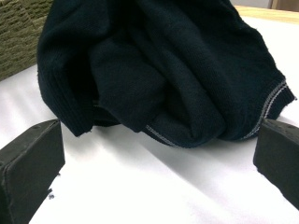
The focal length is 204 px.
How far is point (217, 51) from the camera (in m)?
0.181
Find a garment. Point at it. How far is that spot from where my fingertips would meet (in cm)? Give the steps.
Where the fingertips would meet: at (156, 123), depth ≈ 11.2 cm
Garment: at (161, 60), depth ≈ 17.7 cm
Ahead = object depth - fingertip depth = 17.7 - 11.2 = 6.5 cm
Right of the fingertips ≈ 1.1 cm
Down from the fingertips ≈ -5.1 cm
Straight-line distance = √(ahead² + right² + down²) = √(6.5² + 1.1² + (-5.1)²) = 8.3 cm
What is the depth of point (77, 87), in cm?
20.0
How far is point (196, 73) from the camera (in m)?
0.161
